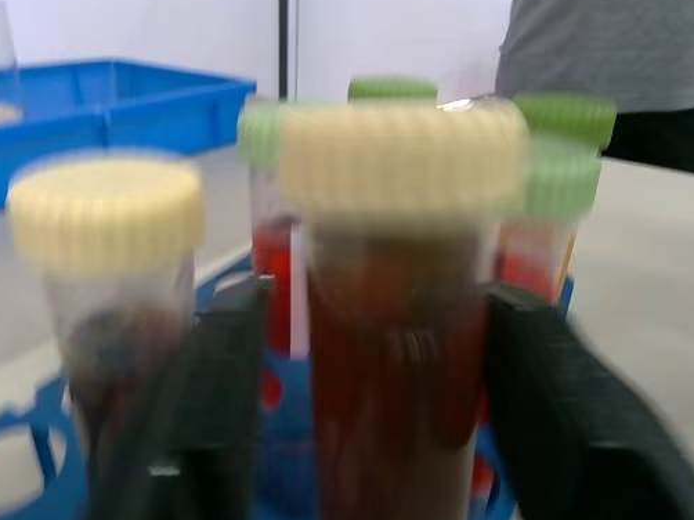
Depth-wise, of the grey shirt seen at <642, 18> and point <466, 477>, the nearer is point <466, 477>.
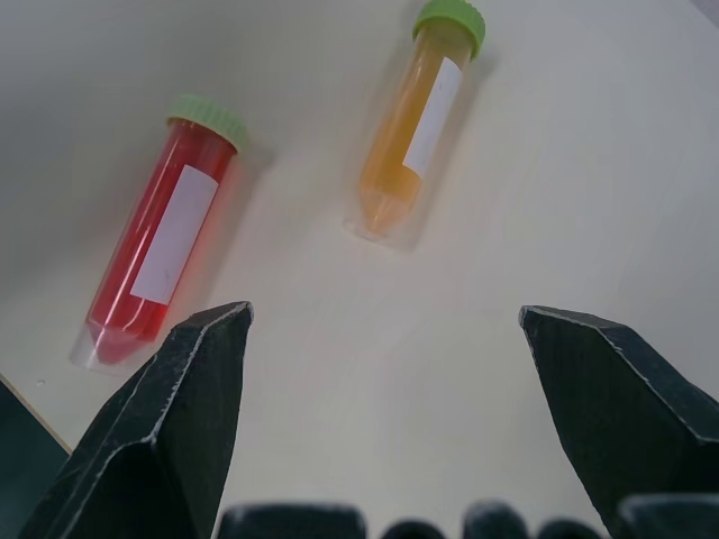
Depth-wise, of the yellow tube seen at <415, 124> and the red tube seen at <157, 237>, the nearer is the red tube.
